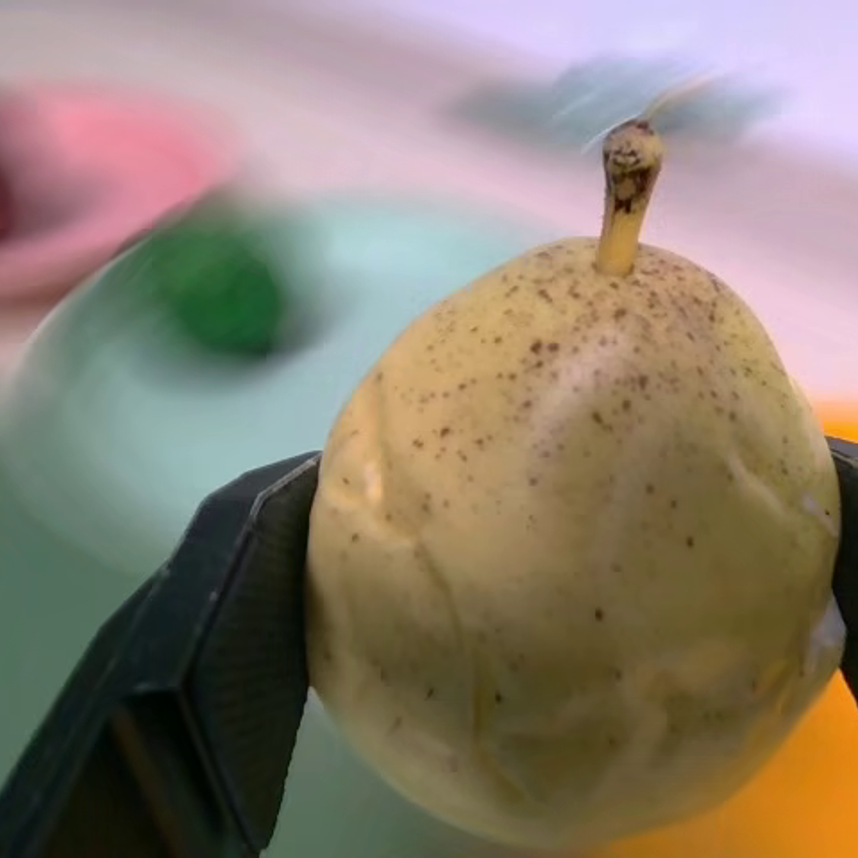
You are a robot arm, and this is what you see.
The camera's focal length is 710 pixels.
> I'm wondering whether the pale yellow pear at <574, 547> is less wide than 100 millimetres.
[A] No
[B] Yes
B
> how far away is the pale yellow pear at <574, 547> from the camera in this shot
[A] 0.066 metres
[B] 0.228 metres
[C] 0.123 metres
A
